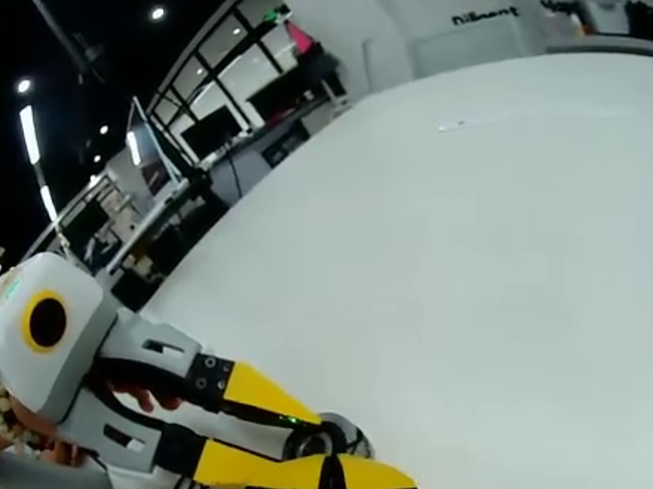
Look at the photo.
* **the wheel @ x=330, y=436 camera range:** 11.7 centimetres.
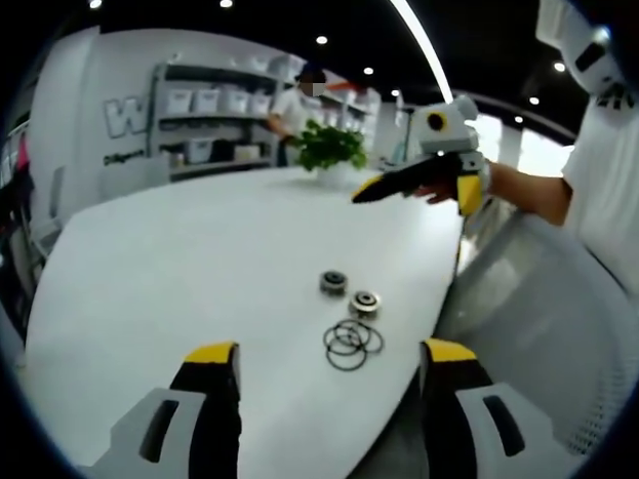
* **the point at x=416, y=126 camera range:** 24.4 centimetres.
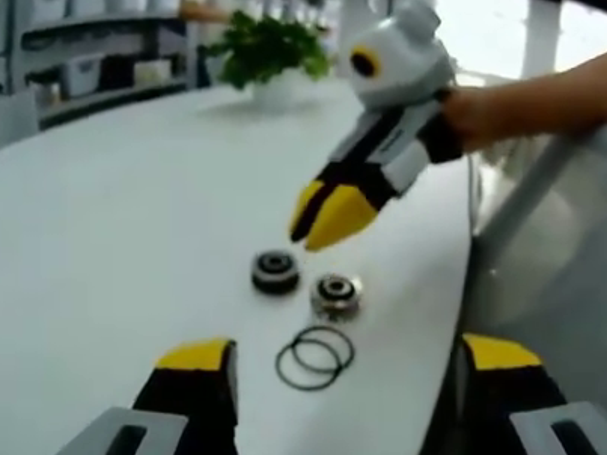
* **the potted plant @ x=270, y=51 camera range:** 77.5 centimetres.
